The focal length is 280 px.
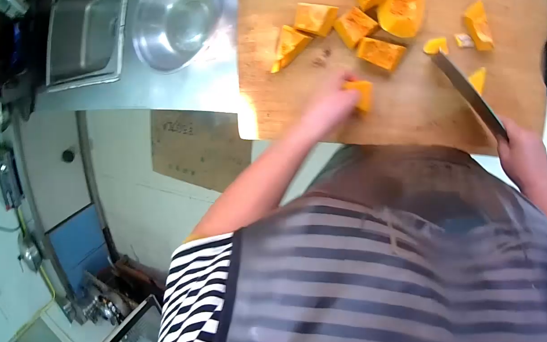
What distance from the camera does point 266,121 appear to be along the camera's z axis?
0.534m

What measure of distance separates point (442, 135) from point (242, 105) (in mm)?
380

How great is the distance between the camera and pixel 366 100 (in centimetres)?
40.9

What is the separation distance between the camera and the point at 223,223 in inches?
12.70

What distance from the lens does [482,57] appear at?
0.338 m

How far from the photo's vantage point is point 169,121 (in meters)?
1.585

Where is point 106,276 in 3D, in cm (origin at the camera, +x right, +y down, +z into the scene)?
(-148.2, 86.3, 196.1)

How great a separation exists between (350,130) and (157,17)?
1.632 feet

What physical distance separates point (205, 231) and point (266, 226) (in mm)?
151

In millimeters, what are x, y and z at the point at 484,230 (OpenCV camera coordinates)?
(162, 47, 167)

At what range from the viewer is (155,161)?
1.778 m

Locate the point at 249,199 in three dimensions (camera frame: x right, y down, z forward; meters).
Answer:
(-0.028, 0.033, 0.322)

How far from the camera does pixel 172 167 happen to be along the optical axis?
173.7 centimetres

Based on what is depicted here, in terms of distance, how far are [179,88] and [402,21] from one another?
48.1 centimetres

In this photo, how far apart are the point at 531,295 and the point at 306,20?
470 millimetres

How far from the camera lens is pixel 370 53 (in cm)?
38.4

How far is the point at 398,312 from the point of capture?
0.134 meters
